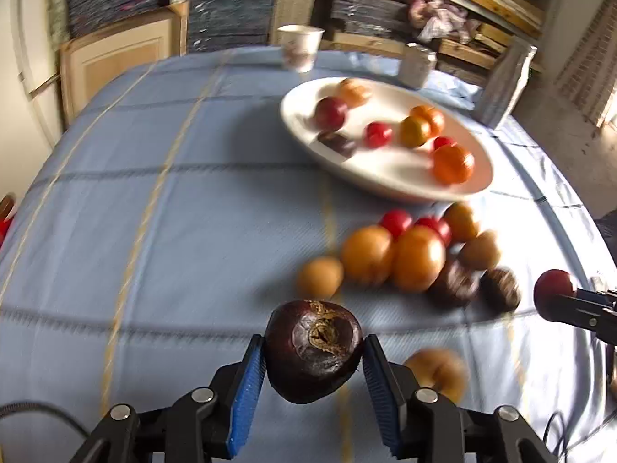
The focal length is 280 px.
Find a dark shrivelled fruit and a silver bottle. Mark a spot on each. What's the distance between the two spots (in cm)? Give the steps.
Dark shrivelled fruit: at (313, 340), depth ≈ 11.1 cm
Silver bottle: at (509, 75), depth ≈ 32.0 cm
Offset across the image ≈ 52.6 cm
Depth offset = 32.0 - 11.1 = 20.9 cm
Total distance = √(offset across the image² + depth offset²) = √(52.6² + 20.9²) = 56.6 cm
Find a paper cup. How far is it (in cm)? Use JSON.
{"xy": [298, 40], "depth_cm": 35.1}
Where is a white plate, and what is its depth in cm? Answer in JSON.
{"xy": [392, 170], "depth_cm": 26.6}
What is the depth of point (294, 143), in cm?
28.0
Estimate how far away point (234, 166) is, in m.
0.25
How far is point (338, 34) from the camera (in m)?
0.93
